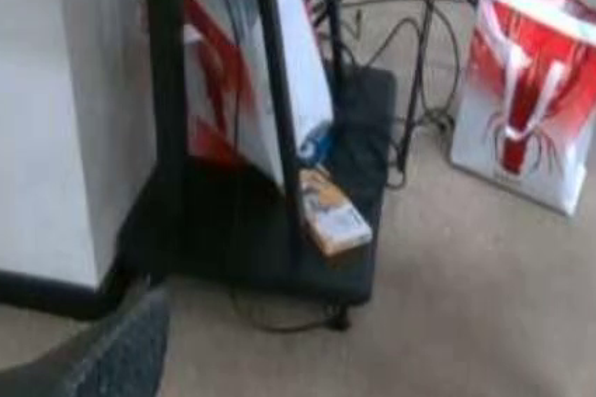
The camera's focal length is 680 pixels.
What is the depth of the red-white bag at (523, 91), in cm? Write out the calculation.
True size ≈ 27.0 cm
Edges: (466, 75), (595, 111)
Size in pixels = √((595 − 466)² + (111 − 75)²) = 134 px
Distance from the camera = focal length × true size / size in pixels = 680 × 27.0 / 134 = 137.0 cm
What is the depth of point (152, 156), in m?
1.218
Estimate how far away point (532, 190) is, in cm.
146.3
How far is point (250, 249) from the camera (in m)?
1.116
